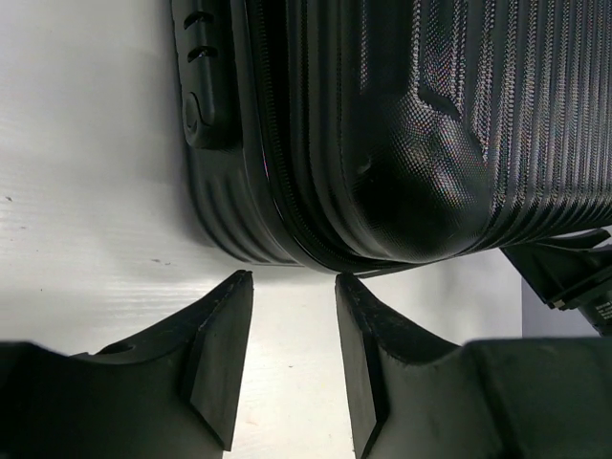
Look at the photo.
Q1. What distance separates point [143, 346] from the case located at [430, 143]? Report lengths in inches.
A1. 4.3 in

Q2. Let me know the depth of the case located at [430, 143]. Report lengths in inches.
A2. 5.2 in

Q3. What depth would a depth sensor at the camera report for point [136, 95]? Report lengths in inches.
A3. 9.2 in

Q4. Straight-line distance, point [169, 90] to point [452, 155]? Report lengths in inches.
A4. 7.7 in

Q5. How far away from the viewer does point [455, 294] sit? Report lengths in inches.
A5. 21.0 in

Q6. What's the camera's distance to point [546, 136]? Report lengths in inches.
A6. 6.9 in

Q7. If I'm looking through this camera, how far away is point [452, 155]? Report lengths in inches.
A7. 5.4 in

